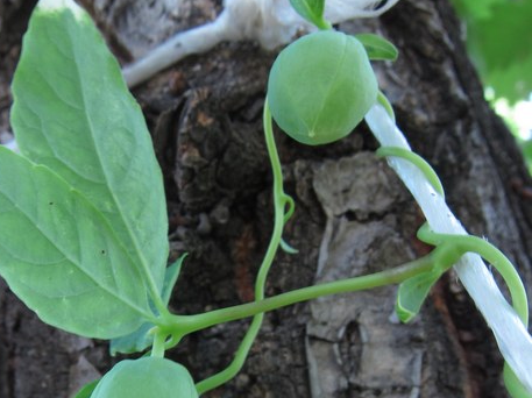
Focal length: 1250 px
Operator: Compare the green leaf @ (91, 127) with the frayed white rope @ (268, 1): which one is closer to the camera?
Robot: the green leaf
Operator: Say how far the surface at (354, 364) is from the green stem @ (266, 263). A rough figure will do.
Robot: 3 cm
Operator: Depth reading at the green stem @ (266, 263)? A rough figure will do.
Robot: 20 cm
